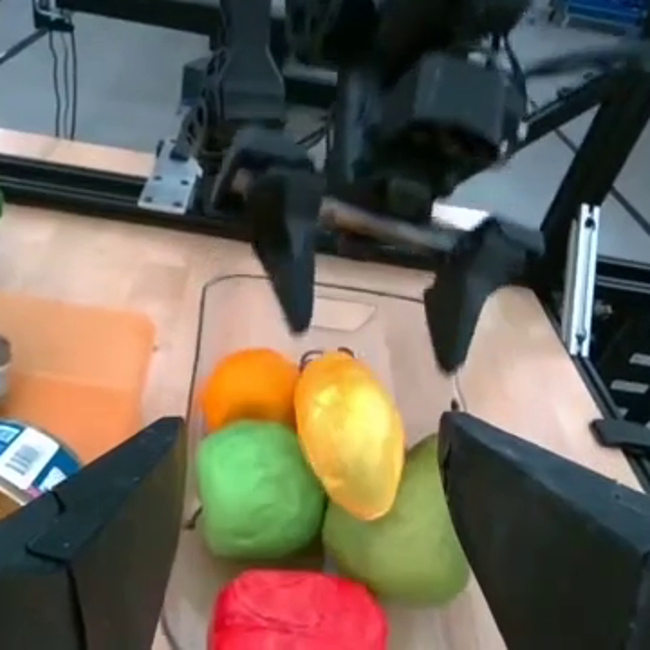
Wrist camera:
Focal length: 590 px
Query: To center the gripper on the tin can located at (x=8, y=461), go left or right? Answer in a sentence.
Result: To center on the tin can located at (x=8, y=461), the arm must translate left.
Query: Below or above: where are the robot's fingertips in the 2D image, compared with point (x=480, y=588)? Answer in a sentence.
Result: In the 2D image, the robot's fingertips are above point (x=480, y=588).
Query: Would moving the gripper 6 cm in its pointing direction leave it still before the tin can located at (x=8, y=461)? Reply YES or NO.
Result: YES.
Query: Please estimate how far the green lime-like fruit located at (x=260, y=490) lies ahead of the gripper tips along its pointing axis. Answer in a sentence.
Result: In the gripper's forward direction, the gap from the tips to the green lime-like fruit located at (x=260, y=490) measures 15.8 cm.
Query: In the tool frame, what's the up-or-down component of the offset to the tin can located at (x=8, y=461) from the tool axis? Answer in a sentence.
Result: The TCP, moving up or down in the tool frame to center on the tin can located at (x=8, y=461), needs to go 9.7 cm down.
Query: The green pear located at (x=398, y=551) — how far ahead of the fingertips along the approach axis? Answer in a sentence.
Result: Projected onto the approach axis, the distance from the fingertips to the green pear located at (x=398, y=551) comes to 13.4 cm.
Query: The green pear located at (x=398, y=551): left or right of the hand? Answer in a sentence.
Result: To grasp the green pear located at (x=398, y=551), the jaws have to slide right.
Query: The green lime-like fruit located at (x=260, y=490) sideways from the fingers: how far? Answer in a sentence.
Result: In the left-right direction, the green lime-like fruit located at (x=260, y=490) is displaced from the claw by 0.8 cm to the left.
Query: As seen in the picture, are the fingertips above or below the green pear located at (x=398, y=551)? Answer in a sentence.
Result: The fingertips appear above the green pear located at (x=398, y=551) in the picture.
